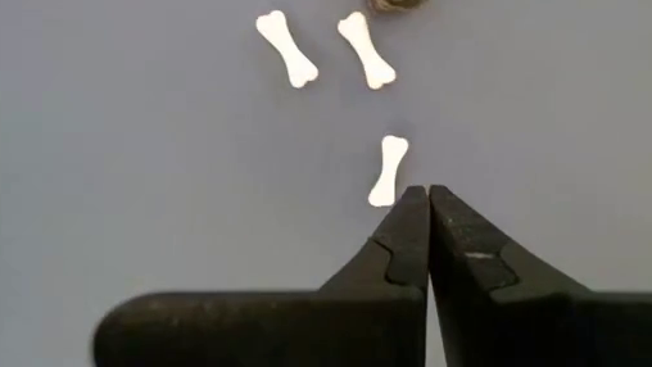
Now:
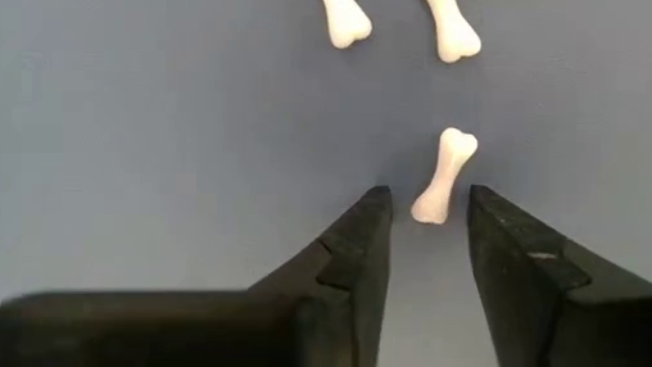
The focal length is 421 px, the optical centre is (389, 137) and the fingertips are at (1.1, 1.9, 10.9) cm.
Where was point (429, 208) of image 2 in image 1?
[381, 195]
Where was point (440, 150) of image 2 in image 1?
[383, 152]
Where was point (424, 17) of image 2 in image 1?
[354, 60]
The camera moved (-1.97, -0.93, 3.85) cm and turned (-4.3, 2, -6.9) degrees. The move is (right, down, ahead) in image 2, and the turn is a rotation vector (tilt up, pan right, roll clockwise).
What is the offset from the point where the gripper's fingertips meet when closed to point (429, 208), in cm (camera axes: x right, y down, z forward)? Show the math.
In image 1: (381, 195)
Lens distortion: small
Corrected for the turn = (381, 195) rotated by (4.3, -2, 6.9) degrees = (361, 161)
Parallax in x = 361 - 429 = -68 px
Pixels from centre = 361 - 389 = -28 px
Depth = (focal length * move right - pixels from centre * move ahead) / parallax = (421 * (-1.97) - (-28) * 3.85) / (-68) = (-829.37 - (-107.8)) / (-68) = -721.57 / (-68) = 10.6 cm
Right of the camera = (x - centre x) * depth / focal length = (429 - 389) * 10.6 / 421 = 1.0 cm
Down from the camera = (y - centre y) * depth / focal length = (208 - 137) * 10.6 / 421 = 1.8 cm
From the fingertips = (right, down, depth) - fingertips = (1.0, 1.8, 10.6) - (1.1, 1.9, 10.9) = (-0.1, -0.1, -0.3) cm
Would the fingertips close on that exact spot? yes
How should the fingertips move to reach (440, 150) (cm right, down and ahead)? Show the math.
In image 1: (383, 152)
Lens distortion: small
Corrected for the turn = (383, 152) rotated by (4.3, -2, 6.9) degrees = (368, 119)
Parallax in x = 368 - 440 = -72 px
Pixels from centre = 368 - 389 = -21 px
Depth = (focal length * move right - pixels from centre * move ahead) / parallax = (421 * (-1.97) - (-21) * 3.85) / (-72) = (-829.37 - (-80.85)) / (-72) = -748.52 / (-72) = 10.4 cm
Right of the camera = (x - centre x) * depth / focal length = (440 - 389) * 10.4 / 421 = 1.3 cm
Down from the camera = (y - centre y) * depth / focal length = (150 - 137) * 10.4 / 421 = 0.3 cm
From the fingertips = (right, down, depth) - fingertips = (1.3, 0.3, 10.4) - (1.1, 1.9, 10.9) = (0.2, -1.6, -0.5) cm
Would the fingertips close on that exact spot? maybe
